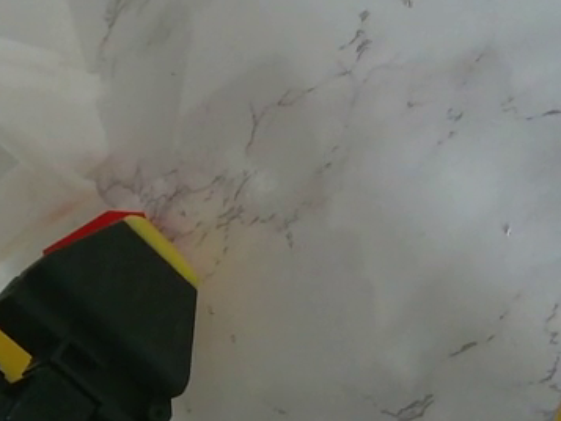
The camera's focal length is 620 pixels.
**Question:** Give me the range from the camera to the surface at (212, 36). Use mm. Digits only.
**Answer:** 243

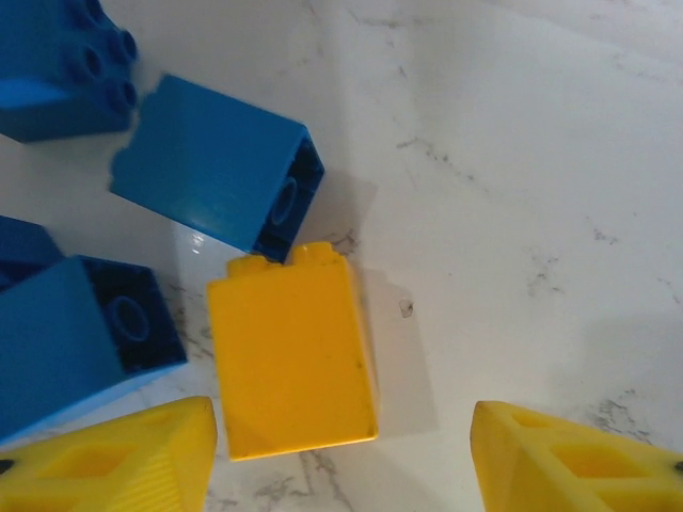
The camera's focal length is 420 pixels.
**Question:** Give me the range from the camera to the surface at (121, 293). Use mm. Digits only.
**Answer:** 109

